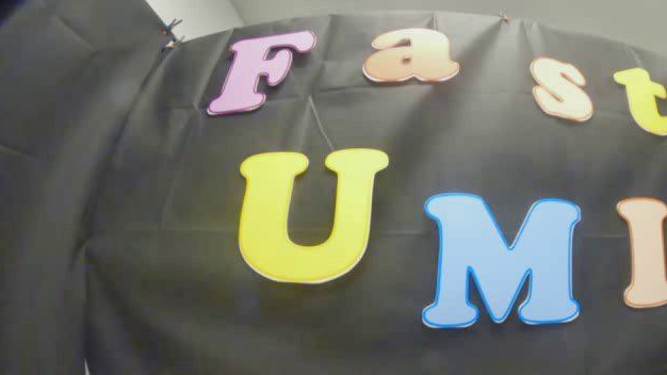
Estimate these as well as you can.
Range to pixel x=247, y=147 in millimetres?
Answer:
Somewhere near 860 millimetres.
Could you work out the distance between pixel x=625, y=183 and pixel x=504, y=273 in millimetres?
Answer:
Best guess: 445 millimetres.
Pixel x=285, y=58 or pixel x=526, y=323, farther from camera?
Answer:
Pixel x=285, y=58 is further away.
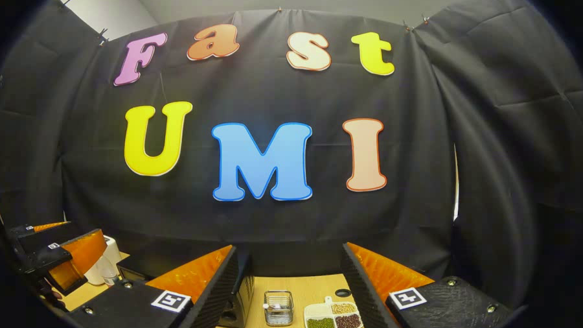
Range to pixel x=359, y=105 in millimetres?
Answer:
Somewhere near 722 millimetres.
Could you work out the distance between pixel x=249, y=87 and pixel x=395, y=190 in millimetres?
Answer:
Best guess: 692 millimetres.
